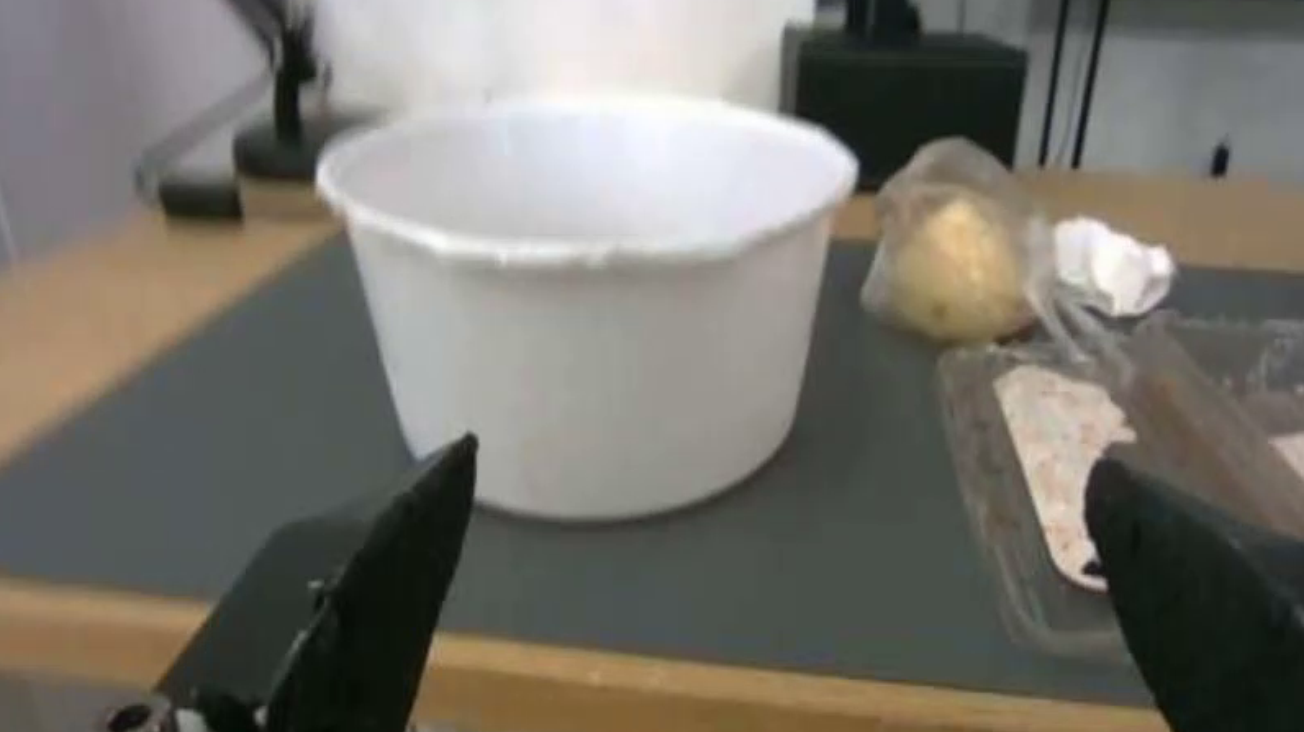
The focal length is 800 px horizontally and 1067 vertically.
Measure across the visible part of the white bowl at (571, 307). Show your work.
Real size ≈ 17.4 cm
Opposite edges: (369, 307), (815, 307)
Size in pixels = 815 − 369 = 446 px
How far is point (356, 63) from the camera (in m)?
0.891
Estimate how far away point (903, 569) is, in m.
0.301
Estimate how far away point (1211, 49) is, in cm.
303.9
